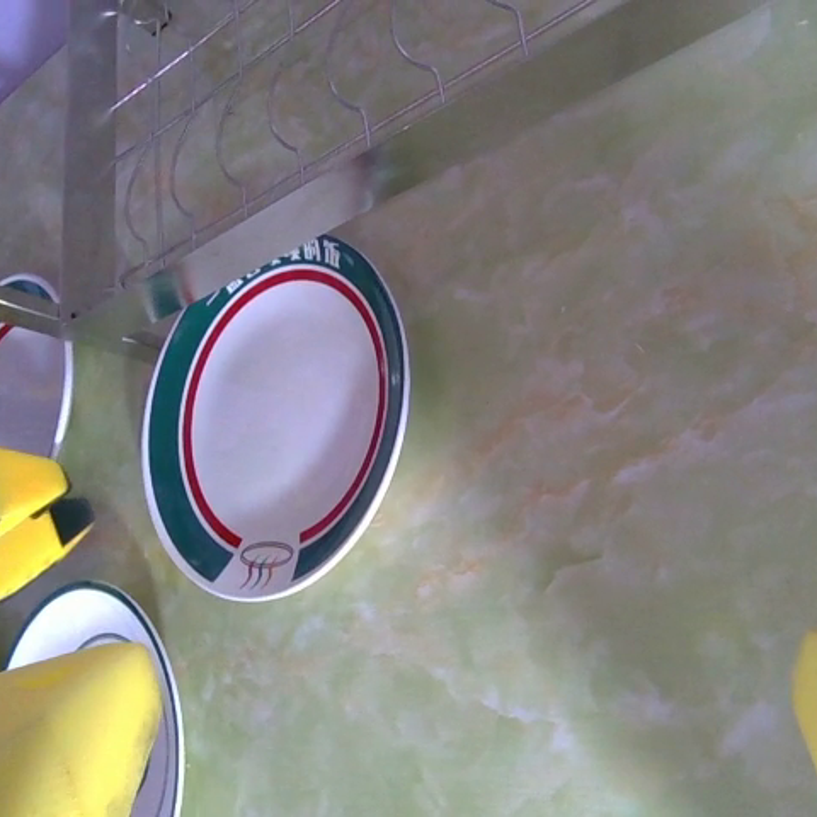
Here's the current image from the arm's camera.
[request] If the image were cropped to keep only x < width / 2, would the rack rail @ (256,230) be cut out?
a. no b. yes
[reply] a
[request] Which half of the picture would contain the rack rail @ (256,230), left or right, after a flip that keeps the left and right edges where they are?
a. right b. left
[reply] b
